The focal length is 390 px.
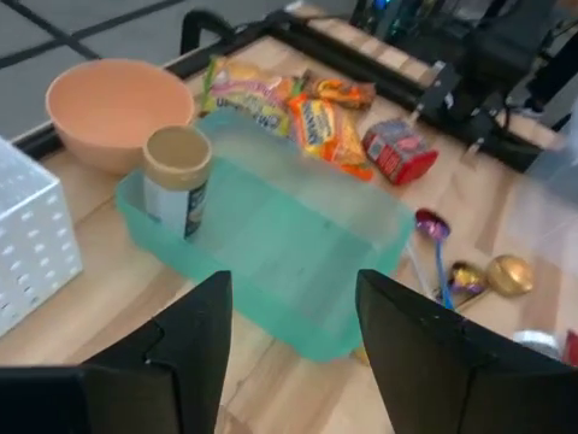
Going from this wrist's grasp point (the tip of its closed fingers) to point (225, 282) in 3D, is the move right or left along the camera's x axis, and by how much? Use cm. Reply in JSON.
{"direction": "left", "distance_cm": 1.9}

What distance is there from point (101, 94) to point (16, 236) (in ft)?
0.802

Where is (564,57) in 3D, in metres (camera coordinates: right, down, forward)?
(1.685, -0.980, 2.490)

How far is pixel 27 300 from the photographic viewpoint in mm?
305

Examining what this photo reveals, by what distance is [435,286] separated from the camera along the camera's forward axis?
1.497 ft

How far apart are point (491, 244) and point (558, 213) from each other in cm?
8.1

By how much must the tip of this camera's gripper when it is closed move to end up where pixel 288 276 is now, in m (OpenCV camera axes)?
(-0.005, 0.043, 0.303)

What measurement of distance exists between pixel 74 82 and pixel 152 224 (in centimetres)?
20.5

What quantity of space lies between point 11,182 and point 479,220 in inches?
21.65

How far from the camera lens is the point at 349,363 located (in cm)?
37.1

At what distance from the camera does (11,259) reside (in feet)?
0.870

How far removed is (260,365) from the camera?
347 millimetres

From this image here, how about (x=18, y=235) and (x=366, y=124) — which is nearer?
(x=18, y=235)

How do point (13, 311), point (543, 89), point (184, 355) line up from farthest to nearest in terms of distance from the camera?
point (543, 89)
point (13, 311)
point (184, 355)

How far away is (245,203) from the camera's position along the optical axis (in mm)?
460

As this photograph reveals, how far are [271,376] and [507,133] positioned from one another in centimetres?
57.0

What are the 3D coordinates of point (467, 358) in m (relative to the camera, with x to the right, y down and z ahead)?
(0.028, 0.022, 0.062)

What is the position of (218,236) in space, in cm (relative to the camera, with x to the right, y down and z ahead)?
(-7.7, 2.2, 42.0)

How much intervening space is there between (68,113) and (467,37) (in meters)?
0.572

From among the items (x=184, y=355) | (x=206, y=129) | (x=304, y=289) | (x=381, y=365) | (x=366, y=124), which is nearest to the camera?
(x=184, y=355)

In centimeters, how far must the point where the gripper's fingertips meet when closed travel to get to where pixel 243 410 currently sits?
25.6

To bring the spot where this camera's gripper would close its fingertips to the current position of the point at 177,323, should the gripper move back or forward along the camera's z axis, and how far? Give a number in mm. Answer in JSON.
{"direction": "back", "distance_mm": 39}

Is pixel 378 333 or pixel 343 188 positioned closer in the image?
pixel 378 333

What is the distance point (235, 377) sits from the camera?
0.334 m

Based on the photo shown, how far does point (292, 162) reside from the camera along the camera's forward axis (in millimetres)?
492

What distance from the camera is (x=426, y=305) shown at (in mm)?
84

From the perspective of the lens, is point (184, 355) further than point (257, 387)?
No
